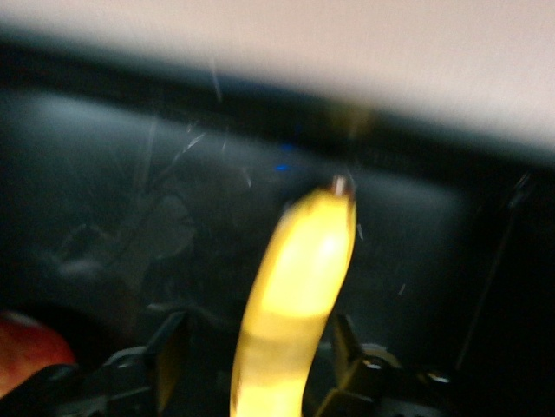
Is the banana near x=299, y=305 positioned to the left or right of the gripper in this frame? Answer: right
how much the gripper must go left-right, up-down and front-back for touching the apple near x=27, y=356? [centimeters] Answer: 10.7 cm to the left, 0.4 cm down, 1.0 cm back
